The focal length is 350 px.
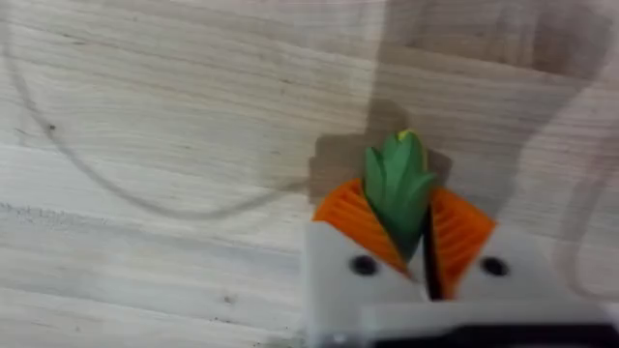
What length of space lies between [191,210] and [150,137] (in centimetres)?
5.2

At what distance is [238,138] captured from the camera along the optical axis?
19.1 cm

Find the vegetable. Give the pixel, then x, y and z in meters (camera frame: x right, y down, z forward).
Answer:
[398, 183], at (0.047, 0.003, 0.181)

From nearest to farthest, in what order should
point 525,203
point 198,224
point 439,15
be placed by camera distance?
point 439,15 → point 525,203 → point 198,224

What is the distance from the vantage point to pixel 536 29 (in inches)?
6.00

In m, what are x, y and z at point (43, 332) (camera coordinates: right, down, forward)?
(-0.228, 0.134, 0.304)

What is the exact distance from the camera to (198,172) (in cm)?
20.4

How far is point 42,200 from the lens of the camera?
8.82 inches

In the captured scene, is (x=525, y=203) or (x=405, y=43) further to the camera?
(x=525, y=203)

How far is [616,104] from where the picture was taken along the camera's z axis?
0.167 meters

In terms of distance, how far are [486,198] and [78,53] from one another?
0.227m

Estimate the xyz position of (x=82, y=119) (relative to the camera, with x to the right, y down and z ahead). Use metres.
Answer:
(-0.121, -0.031, 0.191)

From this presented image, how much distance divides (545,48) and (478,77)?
0.095 ft

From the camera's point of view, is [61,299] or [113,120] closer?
[113,120]

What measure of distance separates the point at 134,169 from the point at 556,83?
0.224 m

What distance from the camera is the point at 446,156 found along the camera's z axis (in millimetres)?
188

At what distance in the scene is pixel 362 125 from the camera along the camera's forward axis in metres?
0.182

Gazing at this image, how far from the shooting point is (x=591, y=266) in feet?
0.730
